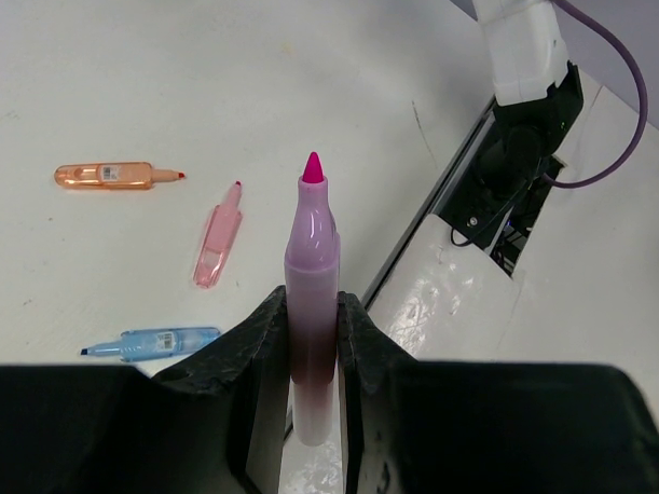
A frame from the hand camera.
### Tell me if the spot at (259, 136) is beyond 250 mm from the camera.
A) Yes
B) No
A)

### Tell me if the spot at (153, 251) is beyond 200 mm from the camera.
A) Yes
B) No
A)

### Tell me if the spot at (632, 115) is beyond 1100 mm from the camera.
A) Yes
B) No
B)

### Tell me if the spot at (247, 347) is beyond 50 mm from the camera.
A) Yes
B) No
A)

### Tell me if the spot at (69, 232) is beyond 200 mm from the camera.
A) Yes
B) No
A)

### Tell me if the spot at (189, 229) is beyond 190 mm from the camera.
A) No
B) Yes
B)

